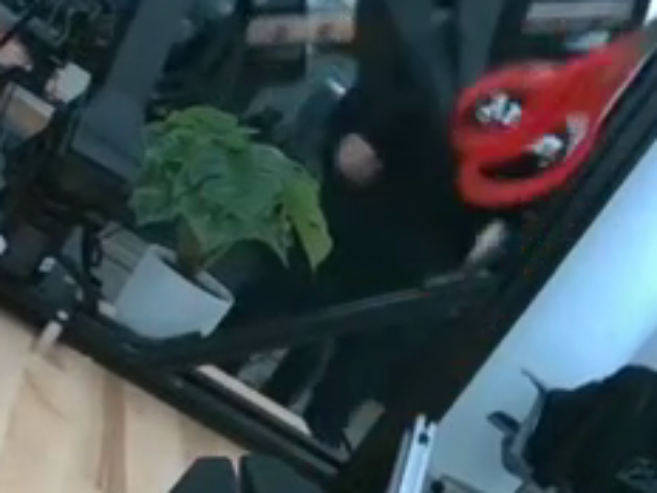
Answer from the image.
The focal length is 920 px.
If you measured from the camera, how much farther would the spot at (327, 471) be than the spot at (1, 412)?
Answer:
about 0.268 meters
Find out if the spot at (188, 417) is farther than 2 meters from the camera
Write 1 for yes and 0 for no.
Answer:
0
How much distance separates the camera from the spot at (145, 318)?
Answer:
about 0.818 meters
